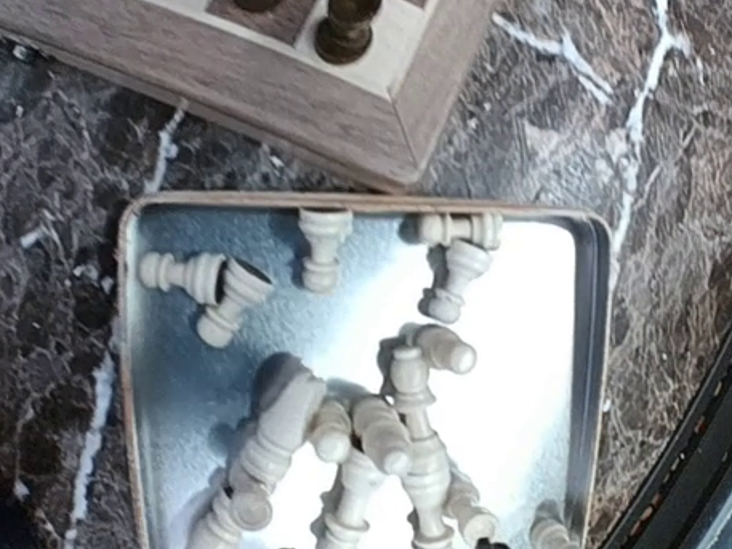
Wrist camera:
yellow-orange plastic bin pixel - No yellow-orange plastic bin in this image
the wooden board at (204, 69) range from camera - 14.9 centimeters
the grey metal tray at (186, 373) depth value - 17.5 centimeters
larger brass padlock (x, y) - Not in this picture
